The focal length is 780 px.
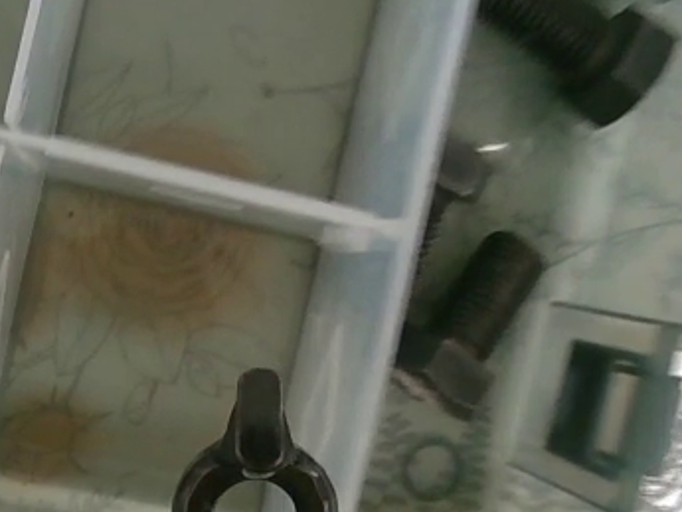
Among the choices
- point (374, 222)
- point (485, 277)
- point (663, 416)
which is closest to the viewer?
point (374, 222)

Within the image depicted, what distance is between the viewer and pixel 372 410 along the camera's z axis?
125mm

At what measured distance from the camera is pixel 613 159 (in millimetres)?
201

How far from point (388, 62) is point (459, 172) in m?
0.027

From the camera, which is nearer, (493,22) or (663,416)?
(663,416)

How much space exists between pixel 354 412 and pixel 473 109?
0.300 ft

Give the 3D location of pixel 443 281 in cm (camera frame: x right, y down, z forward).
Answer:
(2.4, 0.6, 18.9)

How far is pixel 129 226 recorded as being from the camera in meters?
0.171

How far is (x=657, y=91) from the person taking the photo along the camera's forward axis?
0.609 ft

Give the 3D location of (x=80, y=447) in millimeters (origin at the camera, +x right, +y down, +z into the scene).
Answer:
(-59, 43, 167)

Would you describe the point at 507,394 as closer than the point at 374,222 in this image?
No

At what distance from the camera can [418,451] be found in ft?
0.617

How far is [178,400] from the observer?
0.568ft

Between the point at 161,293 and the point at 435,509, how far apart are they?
8.5 cm

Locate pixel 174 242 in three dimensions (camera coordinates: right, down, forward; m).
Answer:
(-0.037, -0.003, 0.173)

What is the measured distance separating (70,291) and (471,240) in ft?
0.309

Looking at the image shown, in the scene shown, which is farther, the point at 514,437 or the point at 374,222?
the point at 514,437

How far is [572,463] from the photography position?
16.9cm

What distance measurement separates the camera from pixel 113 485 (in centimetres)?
16.9

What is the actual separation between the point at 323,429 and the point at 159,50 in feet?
0.296

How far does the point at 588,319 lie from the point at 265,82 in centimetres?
8.9

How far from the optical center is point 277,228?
175 millimetres

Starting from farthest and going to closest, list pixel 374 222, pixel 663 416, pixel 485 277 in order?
pixel 485 277
pixel 663 416
pixel 374 222
